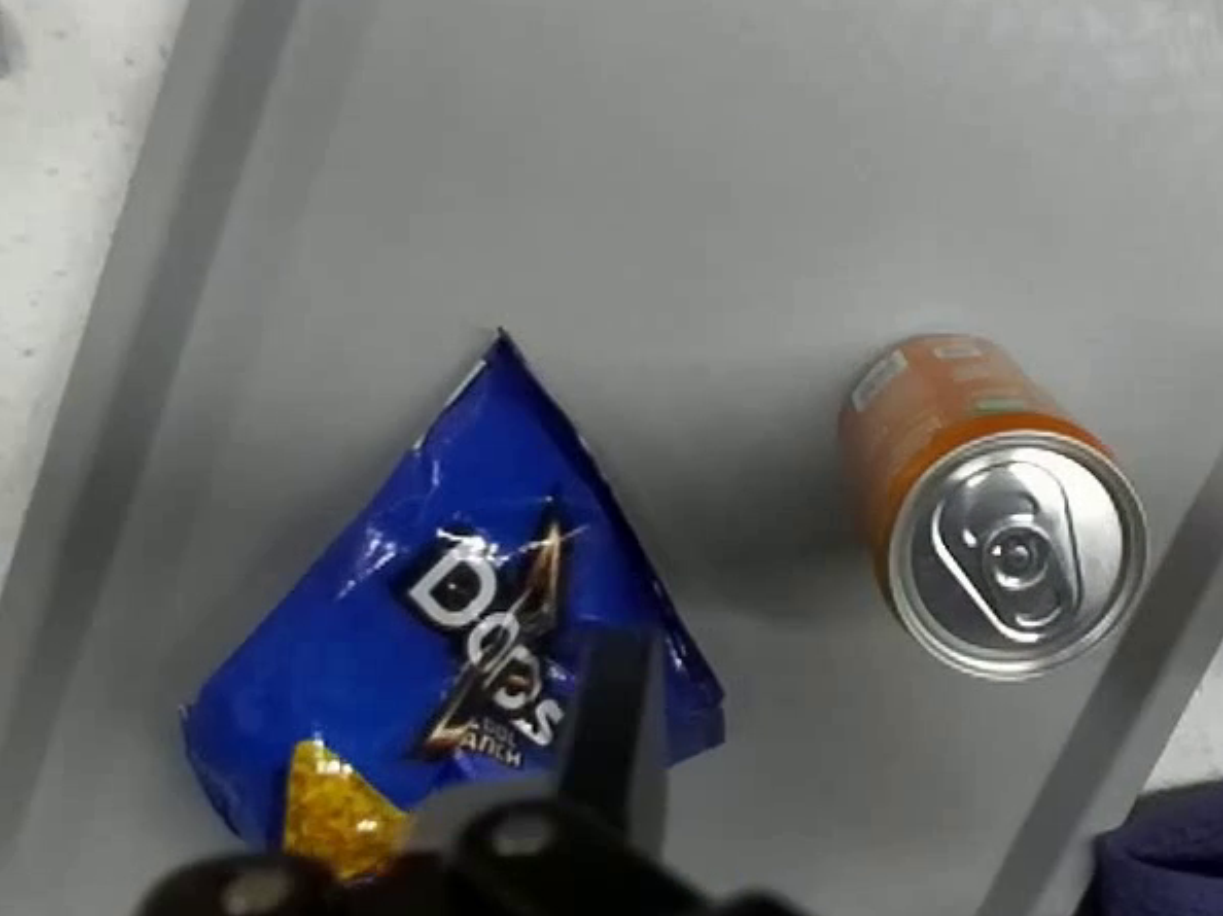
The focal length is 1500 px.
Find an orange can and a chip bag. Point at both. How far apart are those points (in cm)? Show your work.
Orange can: at (995, 503), depth ≈ 30.4 cm
Chip bag: at (383, 698), depth ≈ 37.2 cm
Offset across the image ≈ 15.0 cm
Depth offset = 37.2 - 30.4 = 6.8 cm
Straight-line distance = √(offset across the image² + depth offset²) = √(15.0² + 6.8²) = 16.5 cm
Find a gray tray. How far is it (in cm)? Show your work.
Position in the image: (713, 81)
Opposite edges: (104, 276), (1222, 632)
Span in the image = √((1222 - 104)² + (632 - 276)²) = 1173 px
True span ≈ 30.4 cm
Distance = focal length × true span / span in the image = 1500 × 30.4 / 1173 = 38.9 cm
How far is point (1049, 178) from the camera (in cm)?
38.9
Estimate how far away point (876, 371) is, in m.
0.39
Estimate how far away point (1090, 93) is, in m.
0.38
